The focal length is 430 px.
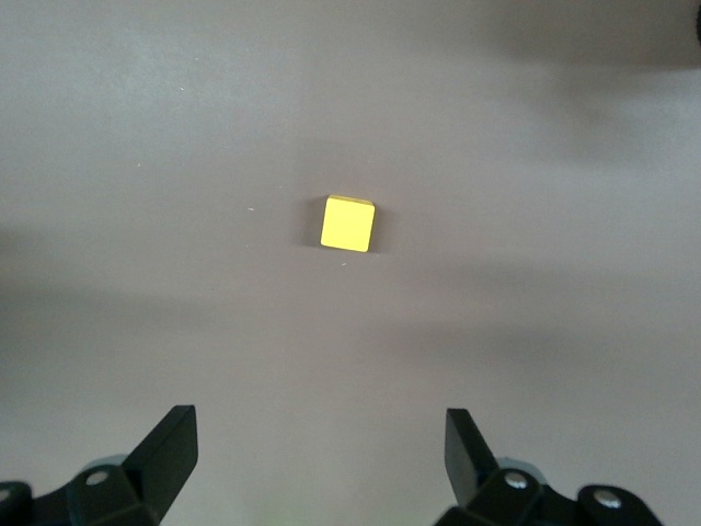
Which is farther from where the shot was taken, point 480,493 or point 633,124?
point 633,124

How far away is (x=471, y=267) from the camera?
0.496 metres

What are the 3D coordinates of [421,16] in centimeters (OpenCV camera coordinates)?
(7.0, -25.5, 43.2)

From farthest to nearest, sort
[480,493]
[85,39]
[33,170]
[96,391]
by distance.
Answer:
1. [96,391]
2. [33,170]
3. [85,39]
4. [480,493]

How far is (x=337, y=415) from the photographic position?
541 millimetres

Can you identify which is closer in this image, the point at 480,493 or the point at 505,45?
the point at 480,493

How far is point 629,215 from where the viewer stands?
1.583 ft

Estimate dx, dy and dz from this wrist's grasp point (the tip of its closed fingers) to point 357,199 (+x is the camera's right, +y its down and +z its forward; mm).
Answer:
(16, -131, 306)

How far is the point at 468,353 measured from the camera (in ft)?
1.712

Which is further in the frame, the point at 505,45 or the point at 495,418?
the point at 495,418

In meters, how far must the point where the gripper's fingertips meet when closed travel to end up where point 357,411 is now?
0.397

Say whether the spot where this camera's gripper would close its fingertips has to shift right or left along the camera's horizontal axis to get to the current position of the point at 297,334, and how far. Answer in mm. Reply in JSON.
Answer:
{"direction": "left", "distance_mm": 57}

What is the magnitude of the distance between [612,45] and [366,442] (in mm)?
538

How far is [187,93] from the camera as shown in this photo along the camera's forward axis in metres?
0.448

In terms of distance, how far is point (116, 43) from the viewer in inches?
17.16

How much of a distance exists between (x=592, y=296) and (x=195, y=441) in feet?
1.609

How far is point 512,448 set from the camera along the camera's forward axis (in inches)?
21.84

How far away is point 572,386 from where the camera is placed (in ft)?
1.752

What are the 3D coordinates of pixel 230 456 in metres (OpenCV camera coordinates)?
(-0.161, 0.252, 0.555)

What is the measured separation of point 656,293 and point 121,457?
69.6 centimetres

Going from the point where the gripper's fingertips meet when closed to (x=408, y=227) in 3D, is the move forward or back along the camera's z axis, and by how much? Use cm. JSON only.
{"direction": "forward", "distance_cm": 32.1}

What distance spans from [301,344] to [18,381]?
0.361 meters

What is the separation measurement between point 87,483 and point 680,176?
59.1 cm

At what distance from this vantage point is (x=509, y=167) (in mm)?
469

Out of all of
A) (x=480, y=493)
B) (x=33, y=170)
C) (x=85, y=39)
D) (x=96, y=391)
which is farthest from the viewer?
(x=96, y=391)

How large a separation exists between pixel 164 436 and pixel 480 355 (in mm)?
454

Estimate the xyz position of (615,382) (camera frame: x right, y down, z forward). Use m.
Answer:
(0.332, 0.150, 0.533)
